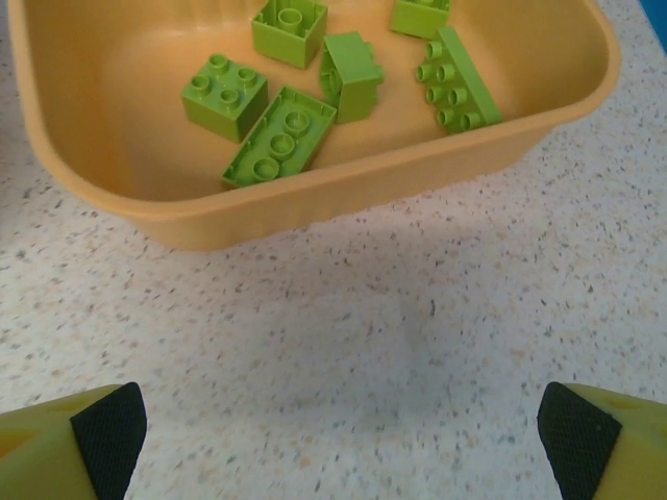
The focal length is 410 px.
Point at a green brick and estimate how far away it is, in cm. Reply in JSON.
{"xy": [225, 98], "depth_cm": 20.1}
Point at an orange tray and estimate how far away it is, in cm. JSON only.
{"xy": [105, 68], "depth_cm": 21.6}
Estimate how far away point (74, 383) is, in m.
0.17
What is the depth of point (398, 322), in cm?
19.2
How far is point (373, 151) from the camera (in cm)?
22.1
